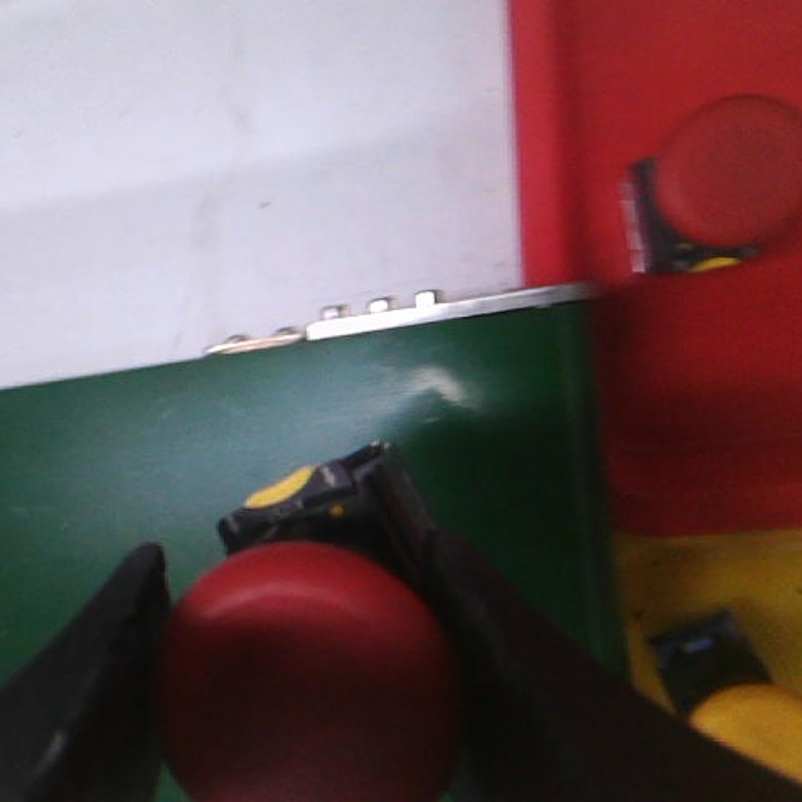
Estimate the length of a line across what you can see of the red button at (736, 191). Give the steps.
Real span ≈ 3.7 cm
Edges: (736, 96), (736, 246)
Apparent span = 246 - 96 = 150 px
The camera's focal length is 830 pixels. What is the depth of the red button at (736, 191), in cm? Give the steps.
Distance = focal length · real span / apparent span = 830 · 3.7 / 150 = 20.5 cm
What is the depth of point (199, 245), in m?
0.322
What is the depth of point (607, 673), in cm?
7.9
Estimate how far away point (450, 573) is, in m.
0.099
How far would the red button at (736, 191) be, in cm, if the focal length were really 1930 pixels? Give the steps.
Distance = focal length · real span / apparent span = 1930 · 3.7 / 150 = 47.6 cm
